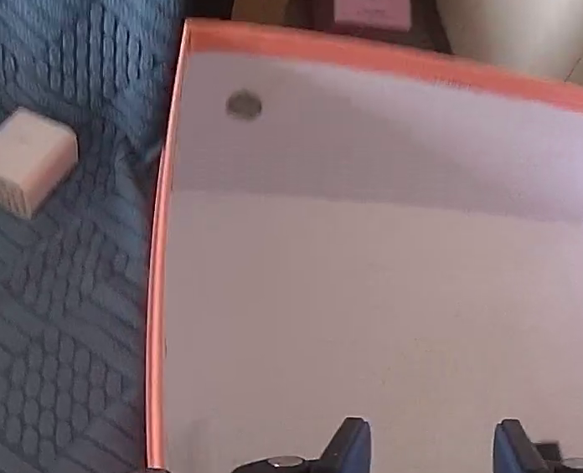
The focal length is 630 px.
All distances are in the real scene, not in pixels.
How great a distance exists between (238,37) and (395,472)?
236mm

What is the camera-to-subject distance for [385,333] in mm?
351

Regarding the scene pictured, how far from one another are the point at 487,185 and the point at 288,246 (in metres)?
0.142

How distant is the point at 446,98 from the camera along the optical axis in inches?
13.84

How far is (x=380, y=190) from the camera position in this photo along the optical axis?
15.88 inches

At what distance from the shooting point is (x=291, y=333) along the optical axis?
34.1cm

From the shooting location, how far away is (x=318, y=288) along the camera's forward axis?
1.189 feet

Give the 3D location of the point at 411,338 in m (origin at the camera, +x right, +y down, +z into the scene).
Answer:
(0.068, 0.059, 0.352)

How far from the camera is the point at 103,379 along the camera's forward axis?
0.307 metres

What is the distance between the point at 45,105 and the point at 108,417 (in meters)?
0.205

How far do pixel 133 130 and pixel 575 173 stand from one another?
0.989 feet

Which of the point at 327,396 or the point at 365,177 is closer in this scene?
the point at 327,396

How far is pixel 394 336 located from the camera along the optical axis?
0.351m

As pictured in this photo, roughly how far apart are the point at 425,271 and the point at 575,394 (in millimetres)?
121

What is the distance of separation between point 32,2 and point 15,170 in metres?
0.099

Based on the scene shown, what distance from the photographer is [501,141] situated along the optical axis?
14.93 inches

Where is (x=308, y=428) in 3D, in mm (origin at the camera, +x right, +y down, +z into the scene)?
(7, 96, 307)

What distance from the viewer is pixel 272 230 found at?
1.255ft

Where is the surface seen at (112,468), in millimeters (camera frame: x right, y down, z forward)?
(-90, 107, 279)
